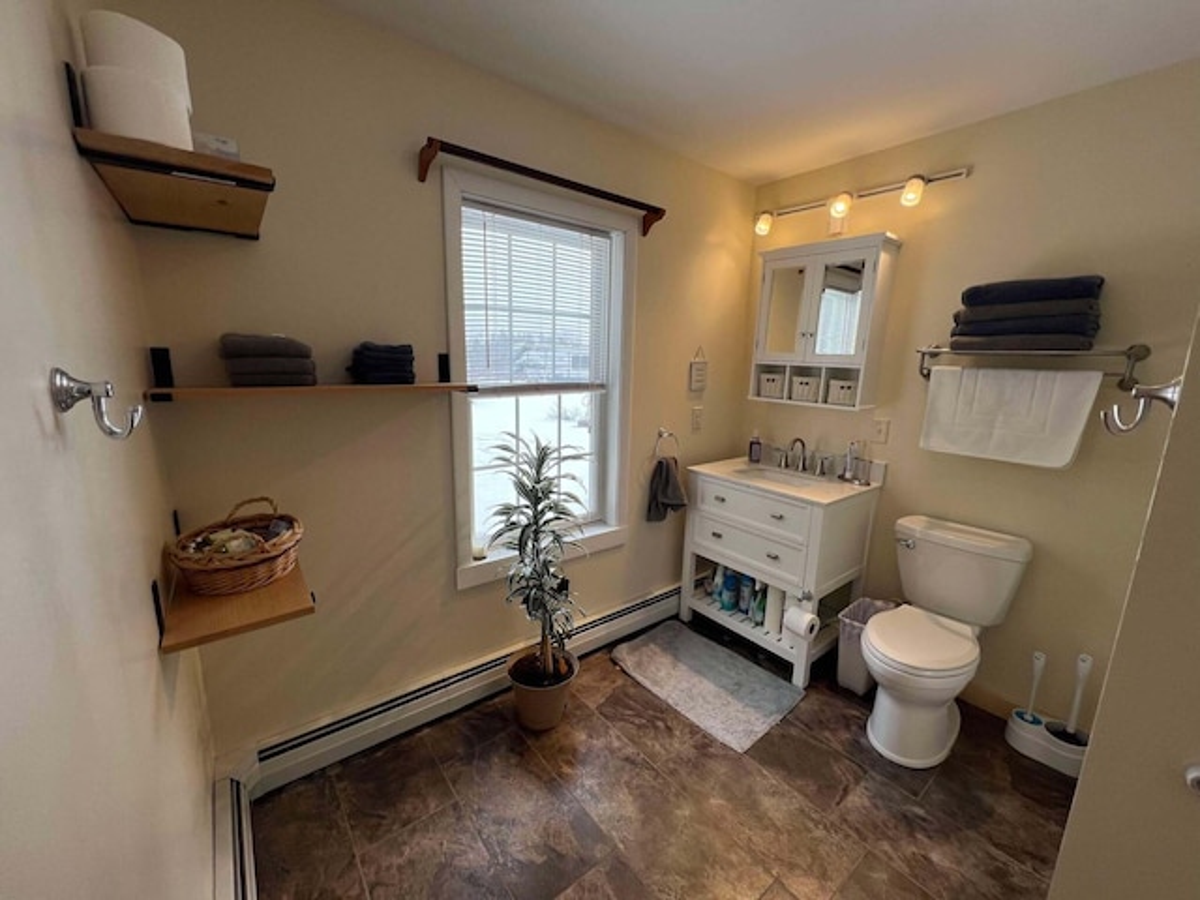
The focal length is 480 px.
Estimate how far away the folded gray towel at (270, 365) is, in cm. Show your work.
Edges: (225, 365), (314, 365)
Actual size across the view ≈ 24.3 cm
Size in the image = 314 - 225 = 89 px
Distance from the camera = focal length · actual size / size in the image = 480 · 24.3 / 89 = 131.1 cm
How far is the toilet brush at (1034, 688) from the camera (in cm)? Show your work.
Edges: (1036, 650), (1028, 724)
Actual size across the view ≈ 29.1 cm
Size in the image = √((1036 - 1028)² + (724 - 650)²) = 74 px
Distance from the camera = focal length · actual size / size in the image = 480 · 29.1 / 74 = 188.8 cm
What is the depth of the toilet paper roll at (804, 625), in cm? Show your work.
Edges: (783, 616), (819, 630)
Actual size across the view ≈ 16.7 cm
Size in the image = √((819 - 783)² + (630 - 616)²) = 39 px
Distance from the camera = focal length · actual size / size in the image = 480 · 16.7 / 39 = 205.5 cm
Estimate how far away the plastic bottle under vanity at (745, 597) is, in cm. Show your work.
Edges: (748, 576), (743, 613)
Actual size across the view ≈ 19.7 cm
Size in the image = √((748 - 743)² + (613 - 576)²) = 37 px
Distance from the camera = focal length · actual size / size in the image = 480 · 19.7 / 37 = 255.6 cm
